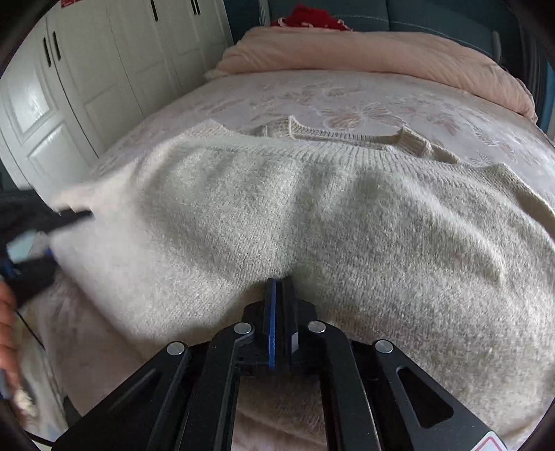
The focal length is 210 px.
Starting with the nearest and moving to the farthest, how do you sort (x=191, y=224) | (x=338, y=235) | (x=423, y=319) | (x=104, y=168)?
(x=423, y=319) < (x=338, y=235) < (x=191, y=224) < (x=104, y=168)

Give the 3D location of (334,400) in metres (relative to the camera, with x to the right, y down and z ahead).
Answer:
(0.014, 0.043, 0.041)

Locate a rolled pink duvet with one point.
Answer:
(364,52)

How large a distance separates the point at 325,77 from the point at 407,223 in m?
0.586

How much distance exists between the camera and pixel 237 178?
0.468 ft

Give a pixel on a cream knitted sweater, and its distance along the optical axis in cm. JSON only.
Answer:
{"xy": [312, 215], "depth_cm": 11.7}

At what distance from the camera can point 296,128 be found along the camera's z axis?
231 mm

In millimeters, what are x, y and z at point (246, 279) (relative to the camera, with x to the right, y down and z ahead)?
(-16, 23, 108)

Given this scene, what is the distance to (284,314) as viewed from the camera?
83 millimetres

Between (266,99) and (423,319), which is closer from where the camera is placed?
(423,319)

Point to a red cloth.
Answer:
(312, 17)

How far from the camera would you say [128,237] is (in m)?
0.137

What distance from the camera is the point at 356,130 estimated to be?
235mm

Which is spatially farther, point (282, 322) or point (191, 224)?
point (191, 224)

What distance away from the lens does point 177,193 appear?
0.482 feet

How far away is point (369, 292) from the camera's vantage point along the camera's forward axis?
0.087 meters

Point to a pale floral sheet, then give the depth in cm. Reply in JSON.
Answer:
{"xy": [347, 101], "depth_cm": 32.0}

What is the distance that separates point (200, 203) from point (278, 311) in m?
0.088

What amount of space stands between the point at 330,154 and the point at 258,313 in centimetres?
12.2

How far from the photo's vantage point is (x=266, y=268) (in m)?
0.109

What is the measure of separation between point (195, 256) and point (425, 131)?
325 millimetres
